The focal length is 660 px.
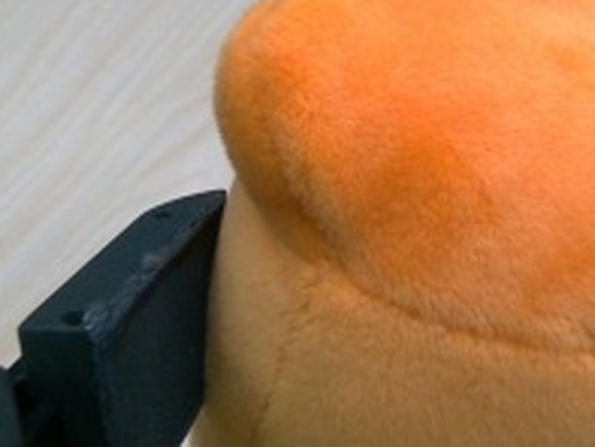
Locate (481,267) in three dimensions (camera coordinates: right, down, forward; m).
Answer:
(0.017, 0.004, 0.060)

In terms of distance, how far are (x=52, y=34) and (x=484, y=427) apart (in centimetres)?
35.6

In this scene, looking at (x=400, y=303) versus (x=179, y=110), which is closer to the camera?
(x=400, y=303)

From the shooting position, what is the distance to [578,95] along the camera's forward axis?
6.4cm

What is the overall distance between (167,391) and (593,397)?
4.6cm

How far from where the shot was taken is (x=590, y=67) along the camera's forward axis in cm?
6.6

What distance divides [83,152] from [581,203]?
0.262 m

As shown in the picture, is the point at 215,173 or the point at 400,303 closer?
the point at 400,303

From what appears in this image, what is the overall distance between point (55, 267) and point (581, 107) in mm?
219

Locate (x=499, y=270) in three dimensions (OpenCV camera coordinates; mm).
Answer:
(19, 4, 60)

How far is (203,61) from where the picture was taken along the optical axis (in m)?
0.330

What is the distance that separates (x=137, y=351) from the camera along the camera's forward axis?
2.86 inches

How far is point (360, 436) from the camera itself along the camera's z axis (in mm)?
64

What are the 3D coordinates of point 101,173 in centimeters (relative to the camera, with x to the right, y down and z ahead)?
(-7.6, -2.1, 28.2)

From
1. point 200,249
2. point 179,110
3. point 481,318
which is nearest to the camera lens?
point 481,318

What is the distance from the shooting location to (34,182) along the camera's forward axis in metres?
0.284

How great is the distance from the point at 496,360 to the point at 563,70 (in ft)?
0.103

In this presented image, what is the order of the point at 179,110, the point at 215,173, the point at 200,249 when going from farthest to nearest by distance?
the point at 179,110 → the point at 215,173 → the point at 200,249

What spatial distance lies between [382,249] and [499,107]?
0.73 inches

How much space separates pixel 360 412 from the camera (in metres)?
0.064

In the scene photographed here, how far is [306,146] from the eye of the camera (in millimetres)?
64

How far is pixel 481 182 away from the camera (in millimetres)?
60
